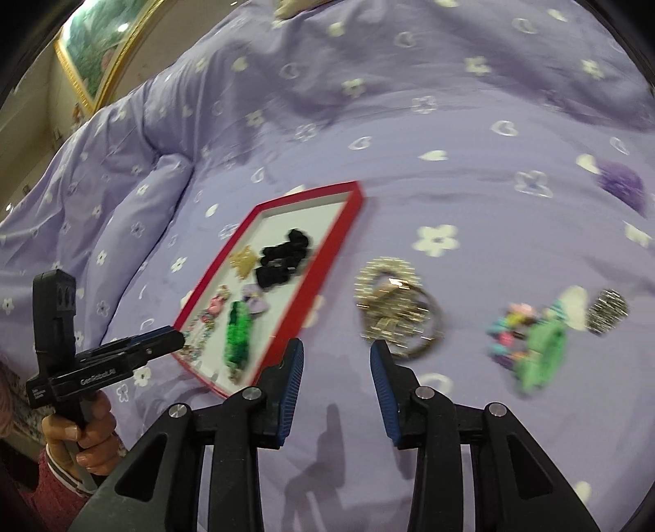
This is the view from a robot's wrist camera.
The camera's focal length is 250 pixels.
Question: Compute the position of the black scrunchie relative to the camera in inches. Axis convention: x right, y down, z forward.
Answer: (-2.5, -0.3, 11.1)

